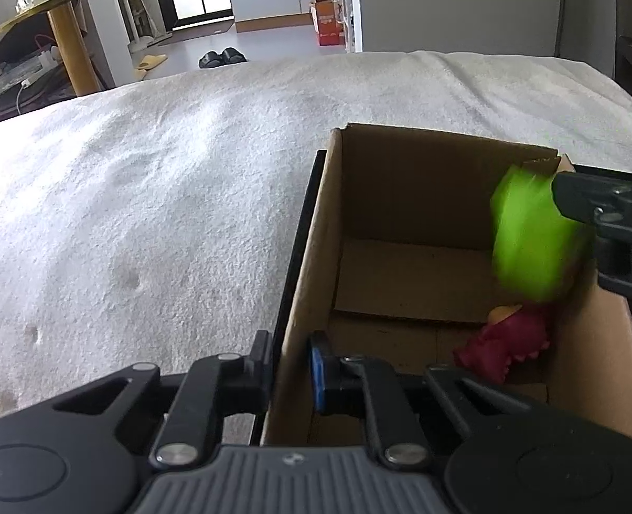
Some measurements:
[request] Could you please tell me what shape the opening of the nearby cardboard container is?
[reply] Roughly rectangular
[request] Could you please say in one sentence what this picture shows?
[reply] A black gripper is in front of an open cardboard box on a pale cloth-covered surface, with a blurry green item and a dark red item at the box.
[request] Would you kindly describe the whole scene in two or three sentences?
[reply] An open brown box sits on a surface covered with a whitish cloth, and black gripper parts appear along the bottom and right edges. A bright green blurred item is at the right side of the box, above a dark red item inside it. In the background there is a floor with a pair of dark shoes and a red box.
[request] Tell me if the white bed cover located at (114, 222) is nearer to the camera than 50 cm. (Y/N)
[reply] Y
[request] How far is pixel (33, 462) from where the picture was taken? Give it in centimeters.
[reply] 4.6 cm
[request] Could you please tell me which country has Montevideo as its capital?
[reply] Uruguay
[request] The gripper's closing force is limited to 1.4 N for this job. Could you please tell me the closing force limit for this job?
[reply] 1.4 N
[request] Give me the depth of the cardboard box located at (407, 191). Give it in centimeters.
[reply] 23.2 cm
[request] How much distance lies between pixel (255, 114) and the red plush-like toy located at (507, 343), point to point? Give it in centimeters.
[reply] 39.8 cm
